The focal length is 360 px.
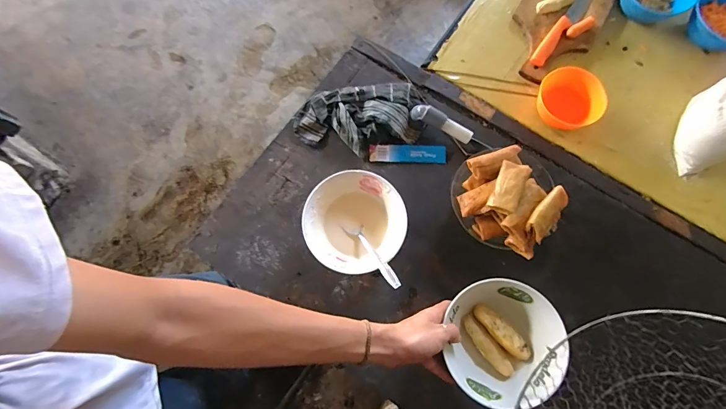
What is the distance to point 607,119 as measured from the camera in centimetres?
70.7

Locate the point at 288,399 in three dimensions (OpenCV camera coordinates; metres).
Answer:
(-0.266, 0.700, 1.306)

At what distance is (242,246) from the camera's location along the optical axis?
2.011ft

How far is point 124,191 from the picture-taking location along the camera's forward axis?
1571 mm

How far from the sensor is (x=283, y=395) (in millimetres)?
1306

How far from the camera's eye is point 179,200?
1.525 m

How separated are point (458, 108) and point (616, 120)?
316 millimetres

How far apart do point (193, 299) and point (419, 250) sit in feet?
1.248

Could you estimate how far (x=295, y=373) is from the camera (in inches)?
52.07

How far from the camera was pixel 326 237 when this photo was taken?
1.921 ft

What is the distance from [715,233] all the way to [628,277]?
9.03 inches

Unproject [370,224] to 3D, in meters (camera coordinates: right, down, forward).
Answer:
(0.013, 0.032, 0.590)

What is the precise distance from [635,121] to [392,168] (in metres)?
0.502

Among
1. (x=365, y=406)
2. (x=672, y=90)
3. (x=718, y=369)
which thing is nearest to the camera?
(x=718, y=369)

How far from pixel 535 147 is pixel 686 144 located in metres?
0.278

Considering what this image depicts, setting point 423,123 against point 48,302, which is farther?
point 423,123

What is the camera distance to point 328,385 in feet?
4.345

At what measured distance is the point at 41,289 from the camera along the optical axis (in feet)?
0.729

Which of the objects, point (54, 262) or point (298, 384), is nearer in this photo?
point (54, 262)

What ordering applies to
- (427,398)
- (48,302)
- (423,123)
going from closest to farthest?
(48,302) → (427,398) → (423,123)

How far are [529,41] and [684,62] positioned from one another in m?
0.342

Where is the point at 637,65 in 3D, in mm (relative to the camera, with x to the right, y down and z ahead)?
(567, -287, 749)

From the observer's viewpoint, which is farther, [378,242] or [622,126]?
[622,126]
